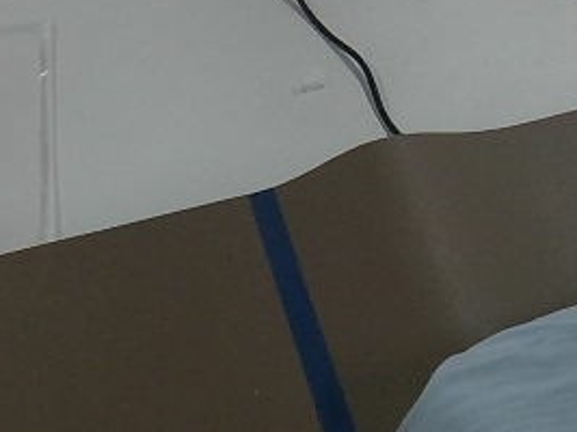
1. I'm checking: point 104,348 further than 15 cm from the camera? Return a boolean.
True
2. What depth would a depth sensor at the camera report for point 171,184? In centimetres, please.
Its depth is about 52.7 cm.
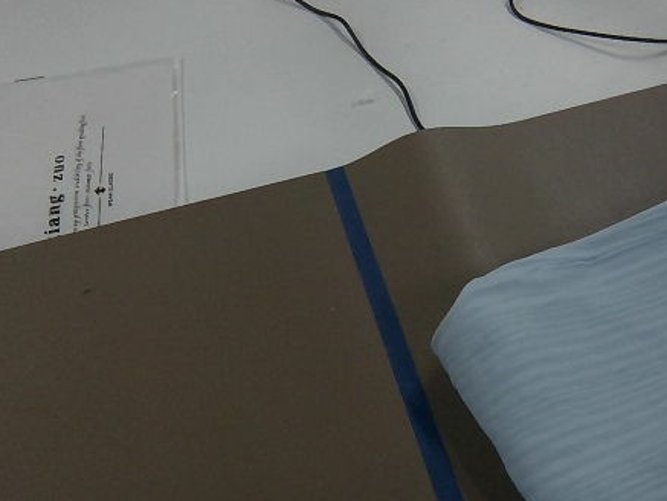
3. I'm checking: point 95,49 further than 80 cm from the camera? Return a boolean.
False
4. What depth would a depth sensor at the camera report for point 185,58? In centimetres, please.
Its depth is about 60.4 cm.
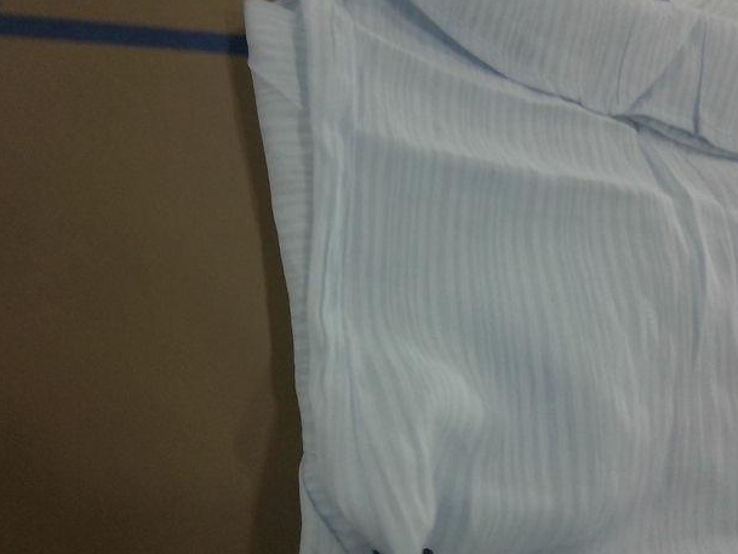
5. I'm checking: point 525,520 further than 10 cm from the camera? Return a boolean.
True
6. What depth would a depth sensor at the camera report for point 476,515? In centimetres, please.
Its depth is about 18.4 cm.
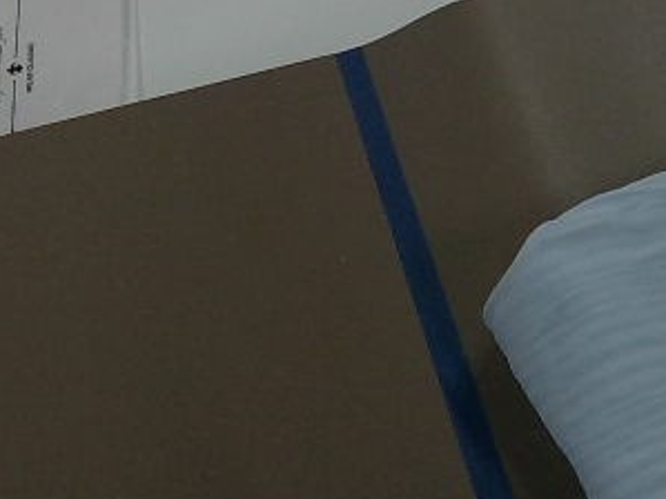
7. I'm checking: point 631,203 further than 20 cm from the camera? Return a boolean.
True
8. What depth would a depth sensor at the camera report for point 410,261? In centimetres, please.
Its depth is about 33.6 cm.
